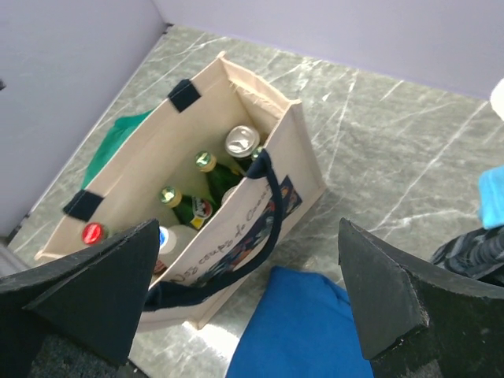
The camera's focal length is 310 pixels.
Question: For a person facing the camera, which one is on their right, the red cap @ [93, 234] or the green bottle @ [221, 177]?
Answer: the red cap

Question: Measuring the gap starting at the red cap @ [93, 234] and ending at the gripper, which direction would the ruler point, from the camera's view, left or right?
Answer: right

